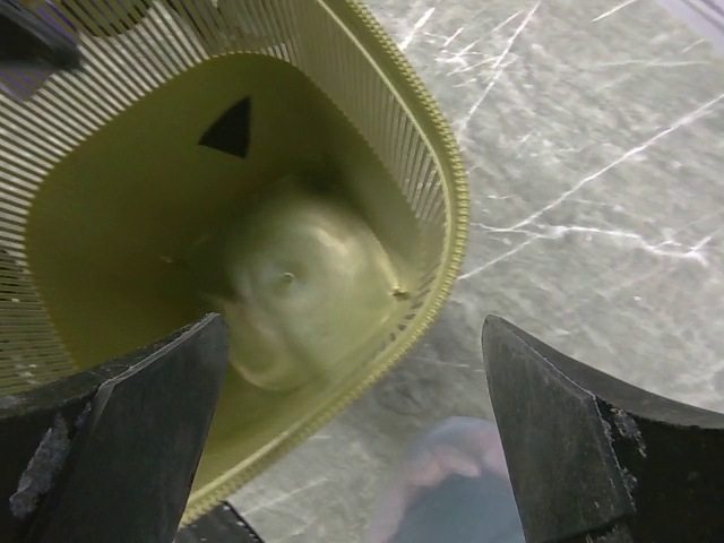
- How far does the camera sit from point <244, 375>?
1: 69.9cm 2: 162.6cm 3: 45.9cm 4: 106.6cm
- 3
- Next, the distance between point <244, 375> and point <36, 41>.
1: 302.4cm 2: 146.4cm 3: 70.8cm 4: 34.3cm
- 4
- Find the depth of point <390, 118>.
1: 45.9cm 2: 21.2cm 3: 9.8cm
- 2
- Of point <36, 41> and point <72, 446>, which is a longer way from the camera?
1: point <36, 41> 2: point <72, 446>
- 1
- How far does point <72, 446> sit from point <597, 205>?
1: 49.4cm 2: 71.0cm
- 1
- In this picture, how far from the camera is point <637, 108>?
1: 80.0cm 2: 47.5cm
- 2
